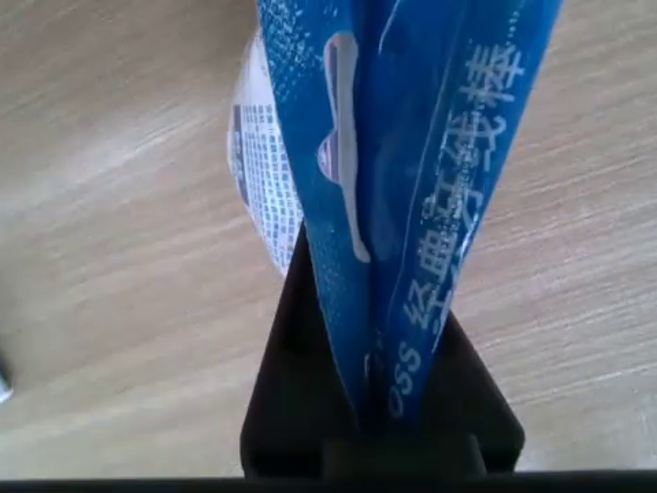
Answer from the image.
line length the surface at (10, 52) to the surface at (123, 192) (centimetres): 8.8
line length the surface at (639, 41) to the surface at (631, 51) (centimetres): 0.5
line length the surface at (641, 323) to the surface at (557, 456) (centimetres): 8.7
